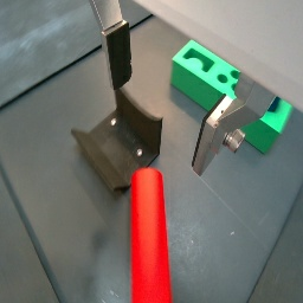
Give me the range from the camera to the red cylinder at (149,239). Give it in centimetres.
Roughly 23.3 centimetres.
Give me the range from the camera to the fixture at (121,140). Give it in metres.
0.350 metres or so.
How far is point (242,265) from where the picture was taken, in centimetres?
That's 26.5 centimetres.
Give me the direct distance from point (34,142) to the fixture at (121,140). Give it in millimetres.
Approximately 167 millimetres.
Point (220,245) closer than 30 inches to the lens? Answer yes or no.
yes
